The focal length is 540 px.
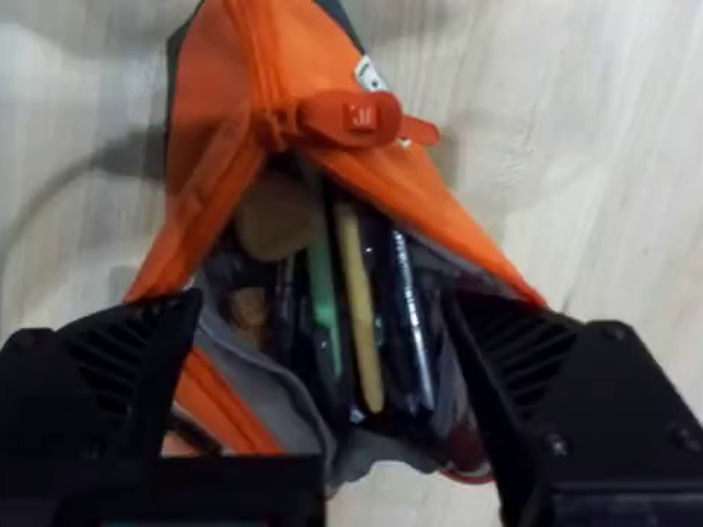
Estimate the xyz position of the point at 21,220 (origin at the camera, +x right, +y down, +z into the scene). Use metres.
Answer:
(-0.154, -0.020, 0.240)

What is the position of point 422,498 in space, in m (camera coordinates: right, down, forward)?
(0.041, 0.136, 0.316)

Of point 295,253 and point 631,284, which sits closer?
point 295,253

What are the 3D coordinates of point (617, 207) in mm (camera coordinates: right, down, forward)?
(138, -29, 288)

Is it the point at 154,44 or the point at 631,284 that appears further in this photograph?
the point at 631,284

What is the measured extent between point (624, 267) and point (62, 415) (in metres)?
0.280

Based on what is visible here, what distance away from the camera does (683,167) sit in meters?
0.288

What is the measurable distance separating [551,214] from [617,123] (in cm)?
5.4

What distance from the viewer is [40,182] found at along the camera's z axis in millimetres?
237

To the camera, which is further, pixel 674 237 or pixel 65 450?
pixel 674 237

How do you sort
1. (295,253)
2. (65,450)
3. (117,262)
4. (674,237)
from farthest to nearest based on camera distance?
1. (674,237)
2. (117,262)
3. (295,253)
4. (65,450)

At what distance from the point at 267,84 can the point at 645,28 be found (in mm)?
195

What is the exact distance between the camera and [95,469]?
10.1 cm

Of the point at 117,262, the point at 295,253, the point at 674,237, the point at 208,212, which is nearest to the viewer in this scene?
the point at 208,212

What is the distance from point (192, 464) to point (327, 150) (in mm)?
115

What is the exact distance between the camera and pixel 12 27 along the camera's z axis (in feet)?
0.720

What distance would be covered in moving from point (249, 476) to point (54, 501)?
3.6cm

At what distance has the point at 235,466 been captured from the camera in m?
0.100

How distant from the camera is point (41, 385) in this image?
121mm

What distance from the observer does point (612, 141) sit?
10.93 inches

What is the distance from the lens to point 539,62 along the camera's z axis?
0.261m

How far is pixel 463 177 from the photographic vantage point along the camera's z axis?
27.0cm

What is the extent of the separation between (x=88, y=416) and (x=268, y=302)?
12.9 centimetres
